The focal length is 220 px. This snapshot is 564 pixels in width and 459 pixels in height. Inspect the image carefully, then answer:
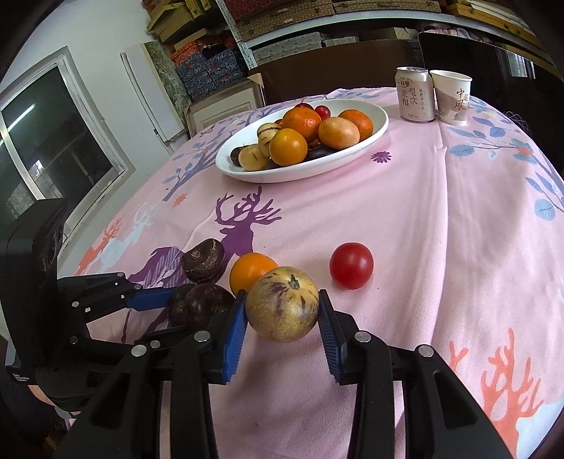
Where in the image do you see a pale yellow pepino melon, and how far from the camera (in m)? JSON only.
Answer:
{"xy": [282, 304], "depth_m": 0.096}

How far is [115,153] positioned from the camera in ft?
3.298

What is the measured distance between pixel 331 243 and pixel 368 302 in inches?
2.32

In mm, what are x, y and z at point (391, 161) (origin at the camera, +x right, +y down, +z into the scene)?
(123, -90, 213)

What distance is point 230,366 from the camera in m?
0.070

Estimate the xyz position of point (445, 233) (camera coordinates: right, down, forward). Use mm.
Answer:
(125, -6, 135)

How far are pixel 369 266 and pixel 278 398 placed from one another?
99 mm

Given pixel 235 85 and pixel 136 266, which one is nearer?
pixel 136 266

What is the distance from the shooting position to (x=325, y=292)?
11.2 centimetres

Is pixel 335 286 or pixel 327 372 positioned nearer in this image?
pixel 327 372

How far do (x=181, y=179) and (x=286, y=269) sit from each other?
36.9cm

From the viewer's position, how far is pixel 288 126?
0.208 m

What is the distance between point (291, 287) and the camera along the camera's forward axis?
0.103 metres

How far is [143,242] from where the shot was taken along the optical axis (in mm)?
288

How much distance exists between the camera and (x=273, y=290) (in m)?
0.101

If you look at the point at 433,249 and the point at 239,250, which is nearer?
the point at 433,249

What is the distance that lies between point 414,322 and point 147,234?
0.355 metres

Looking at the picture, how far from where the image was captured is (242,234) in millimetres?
212
